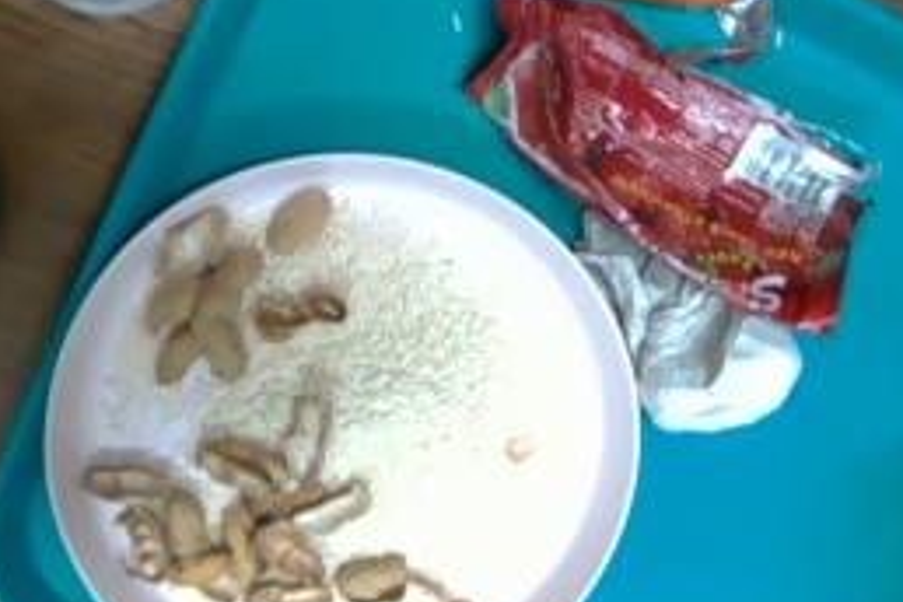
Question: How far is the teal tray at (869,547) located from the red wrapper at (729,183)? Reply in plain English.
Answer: It comes to 5.7 inches.

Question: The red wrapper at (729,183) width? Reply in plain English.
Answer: 2.1 inches

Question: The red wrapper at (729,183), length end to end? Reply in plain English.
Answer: I make the red wrapper at (729,183) about 4.8 inches.

